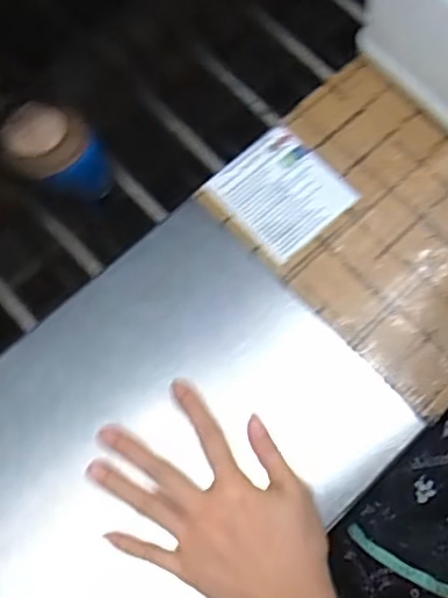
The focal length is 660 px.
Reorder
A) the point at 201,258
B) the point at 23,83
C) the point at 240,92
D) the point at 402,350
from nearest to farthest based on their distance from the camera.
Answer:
the point at 402,350
the point at 201,258
the point at 240,92
the point at 23,83

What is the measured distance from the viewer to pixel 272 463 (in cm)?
40.2

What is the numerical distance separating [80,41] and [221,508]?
1.259 metres

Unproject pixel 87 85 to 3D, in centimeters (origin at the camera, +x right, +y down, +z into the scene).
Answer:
(-28.8, -46.5, 151.3)

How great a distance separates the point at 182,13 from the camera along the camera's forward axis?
1.409m

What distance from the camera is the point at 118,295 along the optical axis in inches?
18.92

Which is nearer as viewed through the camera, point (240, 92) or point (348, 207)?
point (348, 207)

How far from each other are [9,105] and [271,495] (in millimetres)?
342

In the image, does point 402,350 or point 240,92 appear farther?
point 240,92

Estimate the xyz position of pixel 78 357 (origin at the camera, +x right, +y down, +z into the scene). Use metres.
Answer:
(-0.098, 0.041, 0.469)

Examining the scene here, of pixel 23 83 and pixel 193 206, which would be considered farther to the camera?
pixel 23 83

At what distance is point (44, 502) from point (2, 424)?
5.8 cm

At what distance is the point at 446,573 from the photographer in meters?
0.394

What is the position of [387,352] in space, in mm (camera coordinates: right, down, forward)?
(111, 37, 433)

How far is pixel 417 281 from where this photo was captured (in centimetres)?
44.6

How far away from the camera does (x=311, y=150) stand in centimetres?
48.7

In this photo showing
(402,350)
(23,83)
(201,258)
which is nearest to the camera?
(402,350)

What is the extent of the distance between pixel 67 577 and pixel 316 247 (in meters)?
0.270

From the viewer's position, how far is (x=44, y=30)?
54.82 inches

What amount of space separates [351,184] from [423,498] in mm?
231

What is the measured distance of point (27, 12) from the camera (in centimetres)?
135.9

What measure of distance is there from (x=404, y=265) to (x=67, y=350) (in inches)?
9.48

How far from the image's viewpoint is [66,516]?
44.1cm
